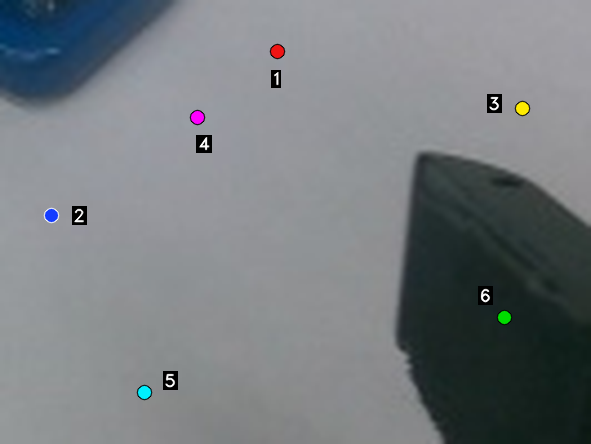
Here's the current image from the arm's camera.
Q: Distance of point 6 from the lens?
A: ~84mm.
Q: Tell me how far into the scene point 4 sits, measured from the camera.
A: ~187mm.
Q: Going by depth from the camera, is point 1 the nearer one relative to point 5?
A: No.
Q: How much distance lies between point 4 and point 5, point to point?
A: ~59mm.
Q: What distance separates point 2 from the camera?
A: ~171mm.
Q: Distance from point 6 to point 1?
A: ~125mm.
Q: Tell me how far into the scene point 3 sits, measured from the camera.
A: ~193mm.
